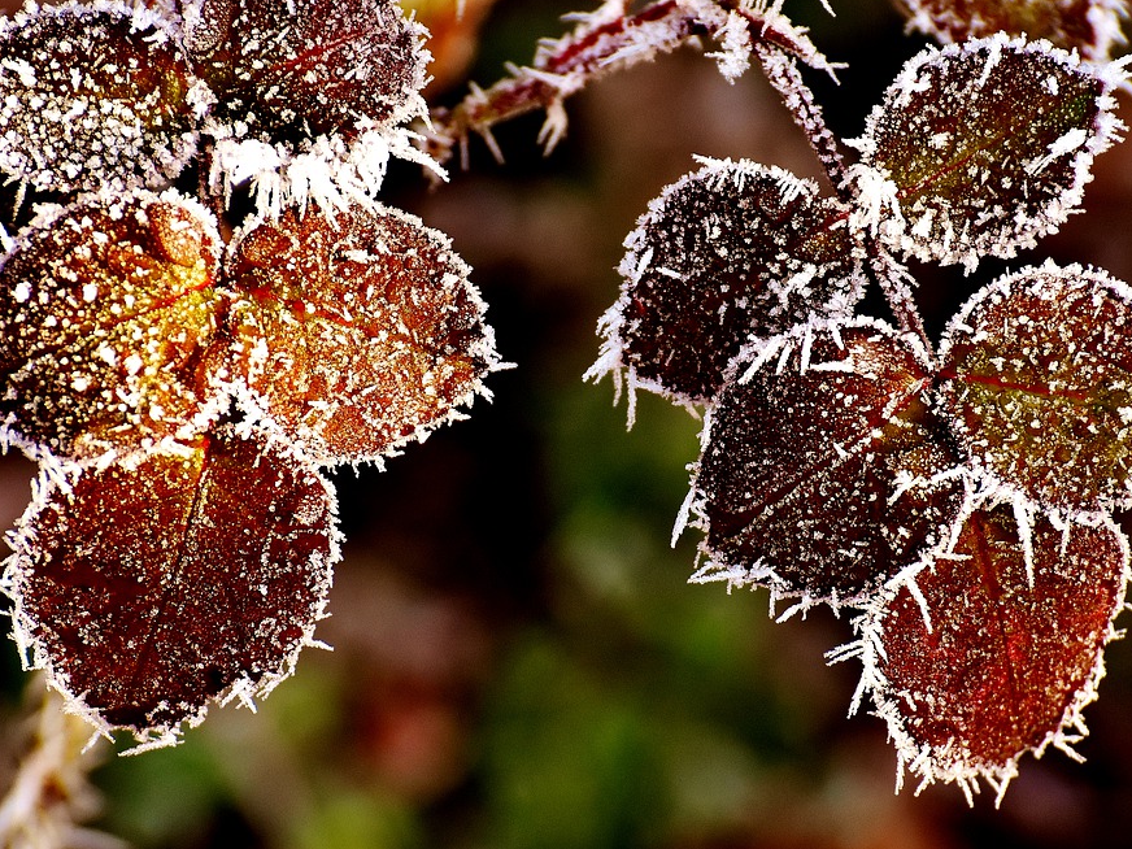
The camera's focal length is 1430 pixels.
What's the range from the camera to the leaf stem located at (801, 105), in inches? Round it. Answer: 4 in
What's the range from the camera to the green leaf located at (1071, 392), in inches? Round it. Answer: 3 in
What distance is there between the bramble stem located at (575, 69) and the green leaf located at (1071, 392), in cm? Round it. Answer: 4 cm
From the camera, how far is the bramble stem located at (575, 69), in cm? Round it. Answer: 10 cm
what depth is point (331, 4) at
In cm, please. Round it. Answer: 8 cm
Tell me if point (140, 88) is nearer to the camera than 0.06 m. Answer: Nope
